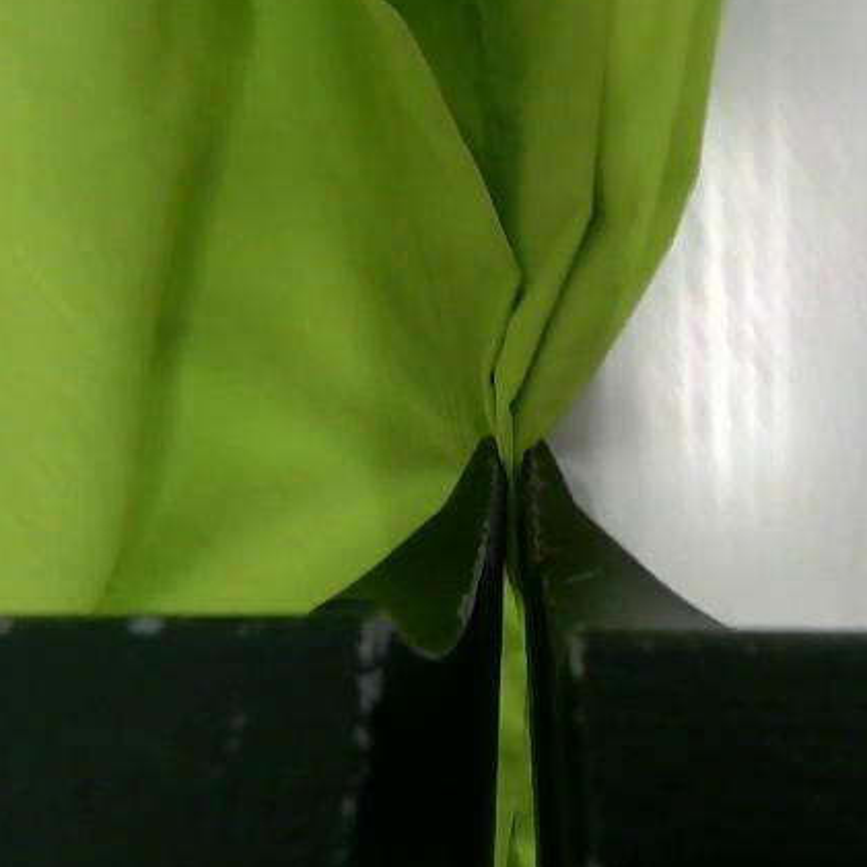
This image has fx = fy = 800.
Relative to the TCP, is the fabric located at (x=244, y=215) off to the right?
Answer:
No
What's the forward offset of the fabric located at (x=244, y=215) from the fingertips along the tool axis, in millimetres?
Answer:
The fabric located at (x=244, y=215) is 36 mm ahead.
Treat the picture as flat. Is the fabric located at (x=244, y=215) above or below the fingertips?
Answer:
The fabric located at (x=244, y=215) appears above the fingertips in the picture.
